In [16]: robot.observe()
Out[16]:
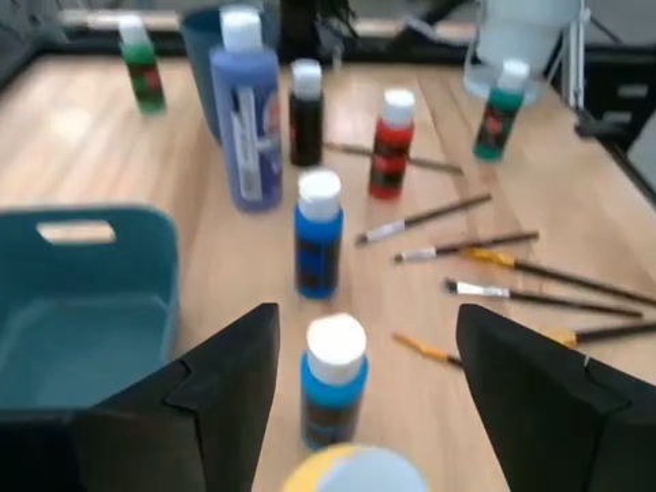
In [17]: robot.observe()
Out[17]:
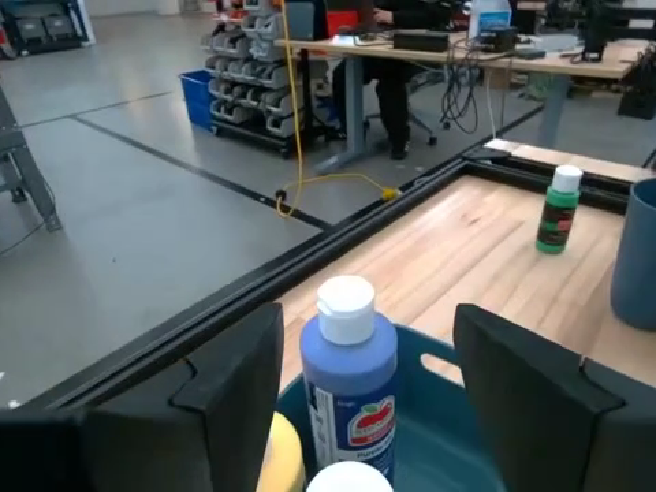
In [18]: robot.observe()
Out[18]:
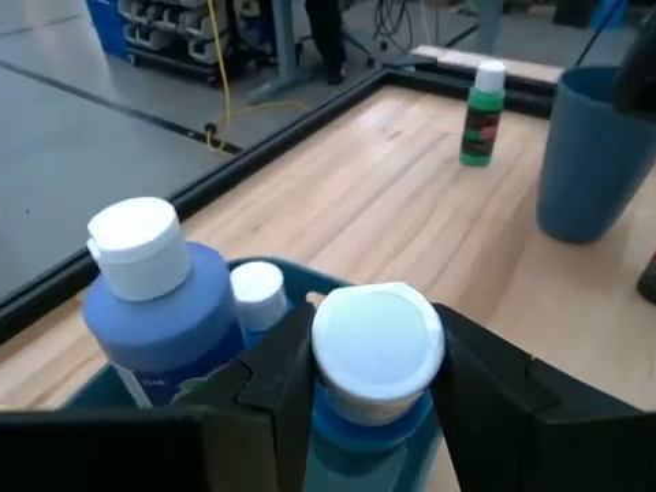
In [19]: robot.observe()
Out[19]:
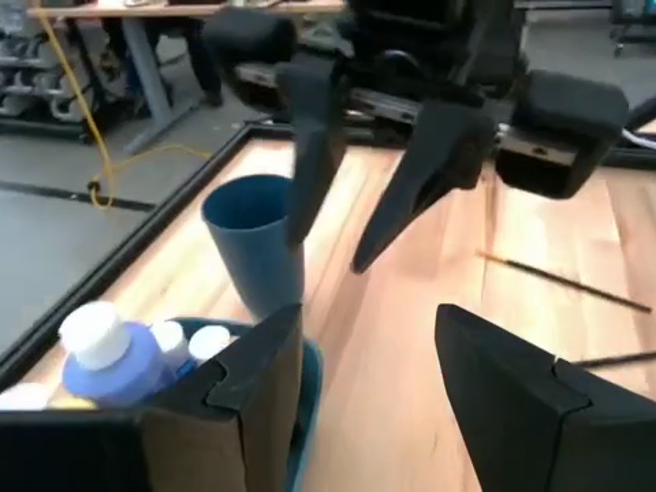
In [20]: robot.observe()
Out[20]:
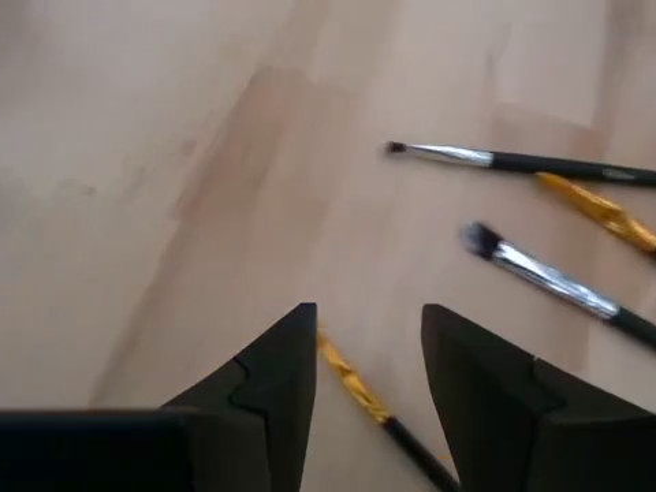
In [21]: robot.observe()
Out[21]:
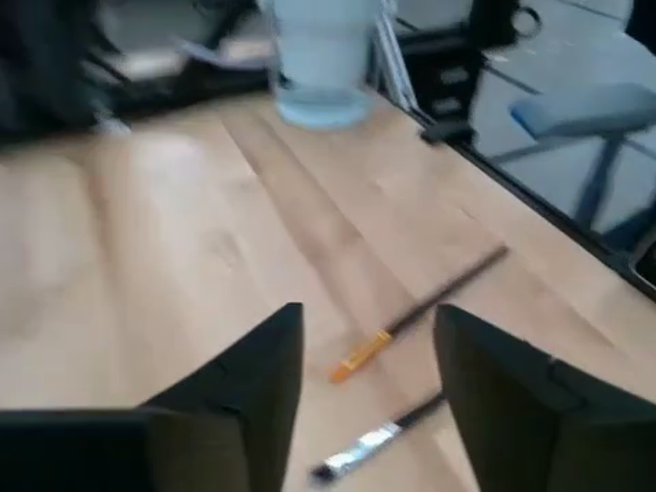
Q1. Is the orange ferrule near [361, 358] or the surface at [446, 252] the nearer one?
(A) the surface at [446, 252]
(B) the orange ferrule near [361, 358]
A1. (B) the orange ferrule near [361, 358]

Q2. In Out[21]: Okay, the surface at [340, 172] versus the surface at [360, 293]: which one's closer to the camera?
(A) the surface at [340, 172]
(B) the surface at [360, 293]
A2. (B) the surface at [360, 293]

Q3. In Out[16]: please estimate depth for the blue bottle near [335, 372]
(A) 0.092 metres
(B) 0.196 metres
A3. (B) 0.196 metres

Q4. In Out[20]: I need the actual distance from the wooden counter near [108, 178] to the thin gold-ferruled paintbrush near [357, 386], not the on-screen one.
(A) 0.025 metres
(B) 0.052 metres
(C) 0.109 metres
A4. (C) 0.109 metres

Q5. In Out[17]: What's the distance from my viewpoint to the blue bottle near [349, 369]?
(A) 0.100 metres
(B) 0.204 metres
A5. (B) 0.204 metres

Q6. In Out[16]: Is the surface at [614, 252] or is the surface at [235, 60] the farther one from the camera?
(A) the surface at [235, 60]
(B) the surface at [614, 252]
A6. (B) the surface at [614, 252]

